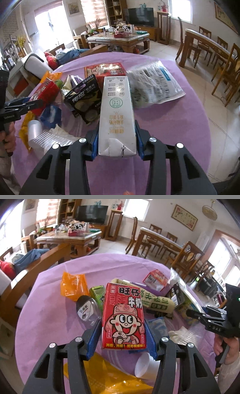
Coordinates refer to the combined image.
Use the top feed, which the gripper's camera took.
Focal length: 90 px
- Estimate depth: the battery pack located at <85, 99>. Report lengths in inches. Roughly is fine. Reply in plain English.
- From the lens, the battery pack located at <85, 99> is about 6in away.
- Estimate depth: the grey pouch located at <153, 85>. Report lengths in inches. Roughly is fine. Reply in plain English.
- From the lens, the grey pouch located at <153, 85> is about 6in away.
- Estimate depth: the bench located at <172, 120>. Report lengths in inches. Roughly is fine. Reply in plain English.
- From the lens, the bench located at <172, 120> is about 5in away.
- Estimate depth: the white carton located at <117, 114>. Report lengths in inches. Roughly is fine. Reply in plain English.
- From the lens, the white carton located at <117, 114> is about 4in away.
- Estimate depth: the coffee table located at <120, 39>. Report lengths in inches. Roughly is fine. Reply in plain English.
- From the lens, the coffee table located at <120, 39> is about 56in away.
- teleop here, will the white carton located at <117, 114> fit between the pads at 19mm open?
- nope
